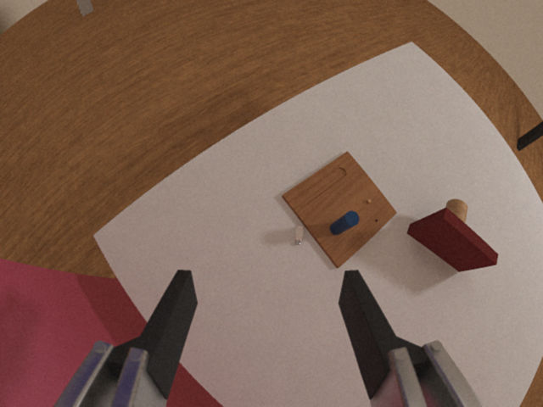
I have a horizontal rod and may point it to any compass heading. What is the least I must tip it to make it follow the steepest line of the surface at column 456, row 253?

90°.

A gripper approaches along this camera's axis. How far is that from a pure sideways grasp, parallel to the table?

70°.

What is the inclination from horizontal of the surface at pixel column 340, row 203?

0°.

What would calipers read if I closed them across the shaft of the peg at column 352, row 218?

0.9 in.

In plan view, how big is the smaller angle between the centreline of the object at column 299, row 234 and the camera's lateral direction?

80°.

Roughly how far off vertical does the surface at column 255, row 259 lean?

90°.

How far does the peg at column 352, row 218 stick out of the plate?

2.6 in.

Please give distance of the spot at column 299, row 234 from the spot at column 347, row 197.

4.5 in.

